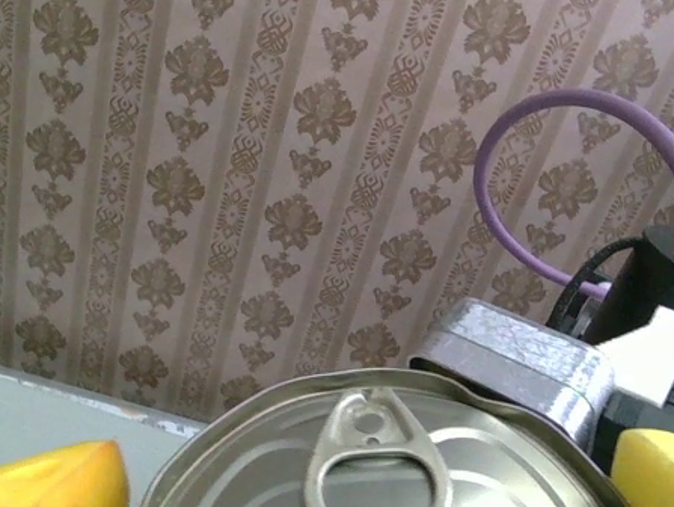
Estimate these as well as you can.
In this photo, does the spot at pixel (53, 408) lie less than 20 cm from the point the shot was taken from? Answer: no
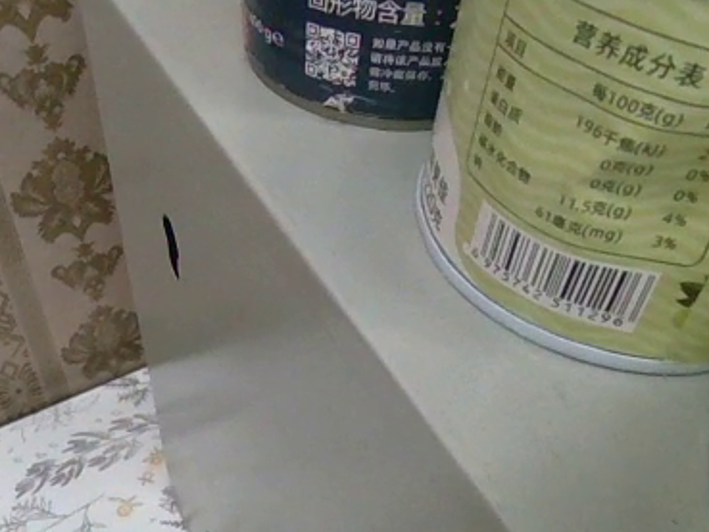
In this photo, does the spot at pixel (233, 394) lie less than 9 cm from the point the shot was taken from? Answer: no
